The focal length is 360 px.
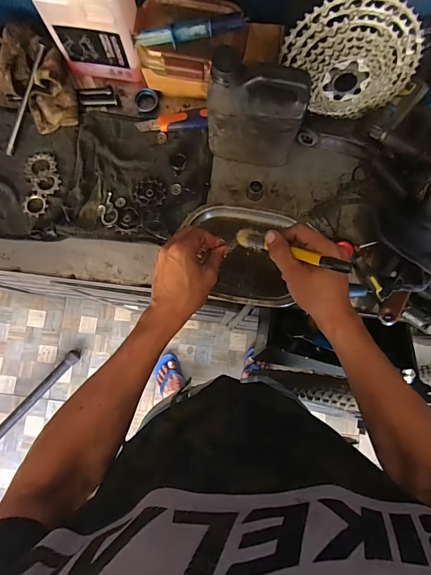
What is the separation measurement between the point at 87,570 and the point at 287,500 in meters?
0.132

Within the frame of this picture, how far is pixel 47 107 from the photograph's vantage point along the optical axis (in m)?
0.594

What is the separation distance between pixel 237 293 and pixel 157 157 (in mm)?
262

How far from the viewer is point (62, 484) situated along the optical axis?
13.81 inches

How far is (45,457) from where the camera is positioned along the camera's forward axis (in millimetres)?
361

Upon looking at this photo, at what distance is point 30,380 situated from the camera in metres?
1.363

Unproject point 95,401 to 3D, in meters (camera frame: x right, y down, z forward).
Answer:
(-0.128, 0.122, 0.387)

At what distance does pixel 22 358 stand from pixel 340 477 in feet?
4.538

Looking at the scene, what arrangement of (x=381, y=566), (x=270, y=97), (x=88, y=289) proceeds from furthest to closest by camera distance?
1. (x=88, y=289)
2. (x=270, y=97)
3. (x=381, y=566)

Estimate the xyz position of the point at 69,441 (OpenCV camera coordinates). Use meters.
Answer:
(-0.149, 0.157, 0.371)

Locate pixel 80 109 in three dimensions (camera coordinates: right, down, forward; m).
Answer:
(-0.220, -0.291, 0.595)

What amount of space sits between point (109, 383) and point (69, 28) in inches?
19.57

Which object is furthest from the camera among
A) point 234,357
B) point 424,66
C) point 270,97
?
point 234,357

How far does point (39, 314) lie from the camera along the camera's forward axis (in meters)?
1.404

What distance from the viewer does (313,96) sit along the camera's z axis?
1.746 ft

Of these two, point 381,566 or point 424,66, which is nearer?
point 381,566

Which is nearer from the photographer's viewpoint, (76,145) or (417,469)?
(417,469)

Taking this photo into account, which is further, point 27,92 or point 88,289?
point 88,289

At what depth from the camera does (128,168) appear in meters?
0.598

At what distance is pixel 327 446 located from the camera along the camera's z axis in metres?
0.333

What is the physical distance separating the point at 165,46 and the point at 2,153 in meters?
0.321

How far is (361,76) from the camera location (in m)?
0.496

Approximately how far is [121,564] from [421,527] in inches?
7.34
